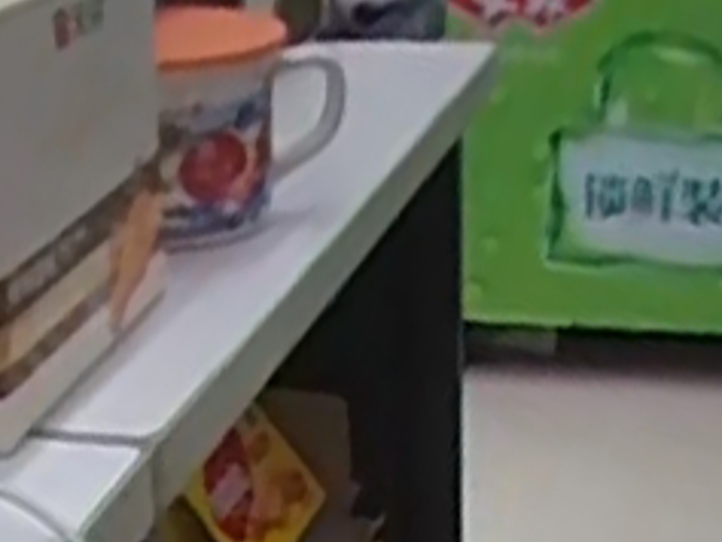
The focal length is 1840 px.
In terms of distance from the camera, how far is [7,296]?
0.55m

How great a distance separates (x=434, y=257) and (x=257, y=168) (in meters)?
0.41

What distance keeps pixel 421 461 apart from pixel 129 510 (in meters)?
0.73

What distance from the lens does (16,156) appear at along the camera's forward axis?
550mm

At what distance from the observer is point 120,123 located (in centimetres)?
66.0

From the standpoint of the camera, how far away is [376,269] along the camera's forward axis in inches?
44.91

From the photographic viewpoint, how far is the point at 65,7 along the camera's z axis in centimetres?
58.1

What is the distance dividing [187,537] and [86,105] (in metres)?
0.57

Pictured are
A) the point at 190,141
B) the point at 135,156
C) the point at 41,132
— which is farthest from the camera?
the point at 190,141

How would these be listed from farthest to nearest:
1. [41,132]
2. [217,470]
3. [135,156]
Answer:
[217,470] > [135,156] > [41,132]

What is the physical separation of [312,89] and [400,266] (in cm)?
36.8

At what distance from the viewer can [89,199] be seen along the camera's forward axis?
62.3 cm

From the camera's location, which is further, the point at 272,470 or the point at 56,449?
the point at 272,470

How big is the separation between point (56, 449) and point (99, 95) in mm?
126

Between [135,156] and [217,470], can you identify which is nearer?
[135,156]

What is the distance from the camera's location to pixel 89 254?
63.2 cm

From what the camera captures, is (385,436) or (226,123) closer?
(226,123)

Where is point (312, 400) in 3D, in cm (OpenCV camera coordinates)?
(-3.4, 9.0, 128.3)

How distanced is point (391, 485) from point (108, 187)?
2.322 feet

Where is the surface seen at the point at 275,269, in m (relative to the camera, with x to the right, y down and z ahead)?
(-0.036, -0.001, 0.784)

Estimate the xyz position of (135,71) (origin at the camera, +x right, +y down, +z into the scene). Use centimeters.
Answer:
(-8.2, -7.2, 66.6)

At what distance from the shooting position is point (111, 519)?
53.8cm

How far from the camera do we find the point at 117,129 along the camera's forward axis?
65.5 cm
